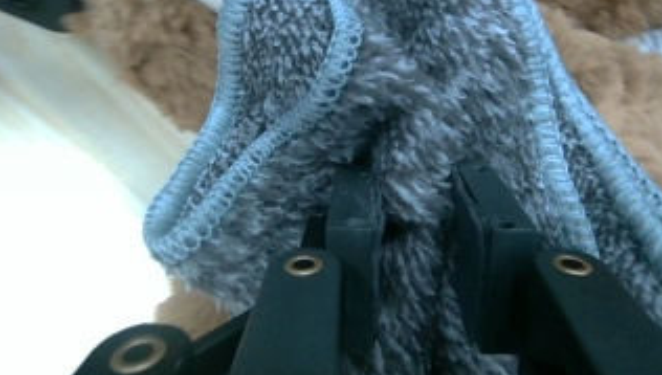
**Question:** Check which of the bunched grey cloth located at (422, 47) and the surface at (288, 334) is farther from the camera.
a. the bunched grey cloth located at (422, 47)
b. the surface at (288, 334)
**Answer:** a.

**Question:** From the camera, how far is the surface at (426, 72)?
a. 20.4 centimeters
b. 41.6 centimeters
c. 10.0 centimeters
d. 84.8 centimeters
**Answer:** c.

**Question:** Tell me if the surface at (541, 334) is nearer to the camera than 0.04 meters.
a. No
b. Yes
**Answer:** a.

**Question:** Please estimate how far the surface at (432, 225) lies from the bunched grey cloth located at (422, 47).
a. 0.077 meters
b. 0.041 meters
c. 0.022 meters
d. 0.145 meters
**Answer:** b.

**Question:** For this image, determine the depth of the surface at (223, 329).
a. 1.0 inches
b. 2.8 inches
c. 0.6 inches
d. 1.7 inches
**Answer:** b.

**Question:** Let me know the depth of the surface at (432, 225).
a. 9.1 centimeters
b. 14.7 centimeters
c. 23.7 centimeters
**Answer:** a.

